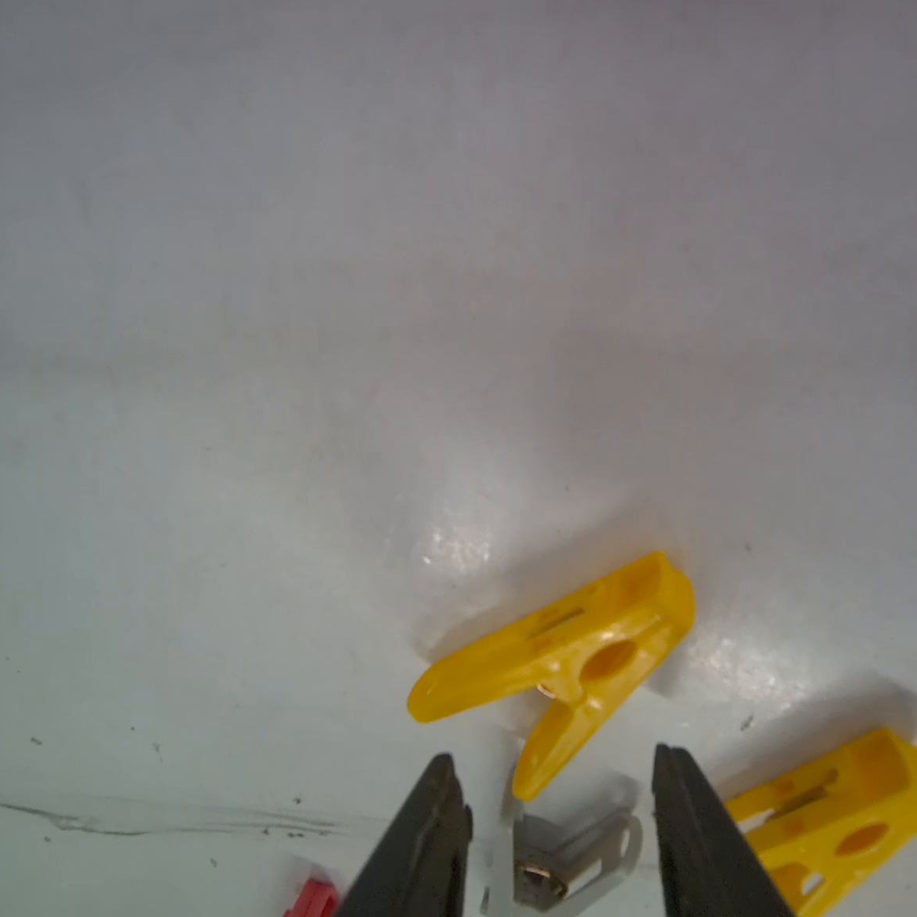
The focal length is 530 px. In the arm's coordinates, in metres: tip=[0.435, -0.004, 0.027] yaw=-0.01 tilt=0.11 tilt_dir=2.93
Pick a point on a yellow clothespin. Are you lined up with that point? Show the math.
Yellow clothespin: pixel (852, 806)
Going straight down, the gripper lands at: (542, 737)
Gap right in the picture ≈ 0.057 m
Gap up in the picture ≈ -0.006 m
Picture right, in the arm's axes = (cos(yaw), sin(yaw)) = (cos(-0.01), sin(-0.01)) = (1.000, -0.010)
Picture up, in the arm's axes = (-sin(yaw), cos(yaw)) = (0.010, 1.000)
Move = gap right · picture right + gap up · picture up = 0.057 · (1.000, -0.010) + (-0.006) · (0.010, 1.000) = (0.057, -0.007) m
Goal = tip + move = (0.435, -0.004) + (0.057, -0.007) = (0.492, -0.011) m
Length of the move = √(0.057² + (-0.007)²) = 0.057 m
Lined up (within 0.02 m)? 0.057 ≥ 0.02, so no
